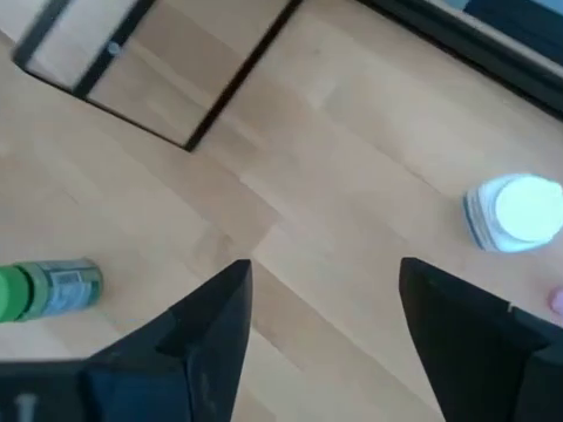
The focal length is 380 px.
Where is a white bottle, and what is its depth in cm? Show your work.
Pixel: (516, 205)
Edges: (507, 175), (526, 250)
Apparent size = sqrt((526 - 507)^2 + (250 - 175)^2) = 77 px
Physical size: about 4.7 cm
Depth = focal length * physical size / apparent size = 380 * 4.7 / 77 = 23.2 cm
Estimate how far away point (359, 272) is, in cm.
31.8
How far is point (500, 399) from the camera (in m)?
0.065
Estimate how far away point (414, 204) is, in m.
0.313
